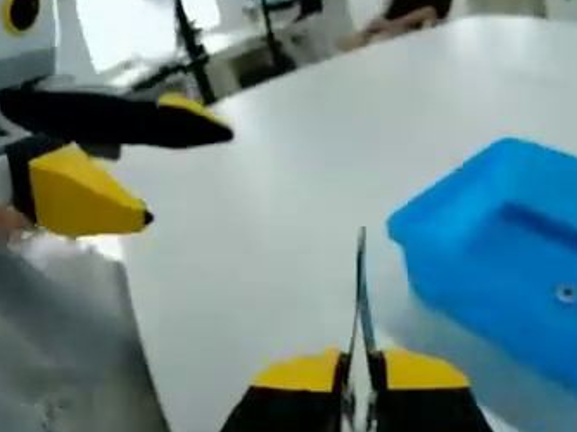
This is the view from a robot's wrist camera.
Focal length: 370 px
spatial distance the surface at (377, 315) to the surface at (387, 372) ... 12 centimeters
spatial distance the surface at (475, 19) to the surface at (576, 199) ... 105 centimeters
spatial distance the surface at (270, 230) to the surface at (391, 372) ... 23 centimeters
camera proximity the surface at (270, 230) vs the surface at (377, 315) ... The surface at (377, 315)
front-most of the surface at (576, 199), the surface at (387, 372) ... The surface at (387, 372)
the surface at (258, 92) camera distance ... 73 centimeters
the surface at (475, 19) camera depth ... 92 centimeters
the surface at (391, 372) distance to camera ... 9 centimeters
